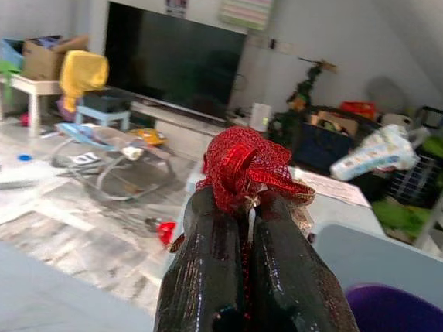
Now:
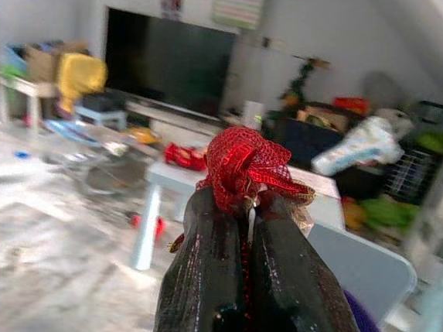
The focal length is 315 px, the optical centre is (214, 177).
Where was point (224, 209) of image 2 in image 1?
on the gripper
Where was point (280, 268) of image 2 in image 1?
on the gripper
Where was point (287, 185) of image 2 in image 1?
on the gripper
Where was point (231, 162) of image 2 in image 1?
moved
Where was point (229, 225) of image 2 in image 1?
on the gripper
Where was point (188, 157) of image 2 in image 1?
hidden
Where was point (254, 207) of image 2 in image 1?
on the gripper
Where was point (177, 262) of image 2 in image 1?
on the gripper
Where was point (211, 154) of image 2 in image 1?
on the gripper
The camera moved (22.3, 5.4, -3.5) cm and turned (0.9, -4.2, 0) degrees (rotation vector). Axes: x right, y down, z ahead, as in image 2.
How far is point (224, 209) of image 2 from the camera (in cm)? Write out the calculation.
Match in image 1: it moves with the camera, so can't triangulate
Depth by eye ≈ 8.0 cm
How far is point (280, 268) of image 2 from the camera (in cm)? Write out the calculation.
Match in image 1: it moves with the camera, so can't triangulate
Depth by eye ≈ 6.3 cm
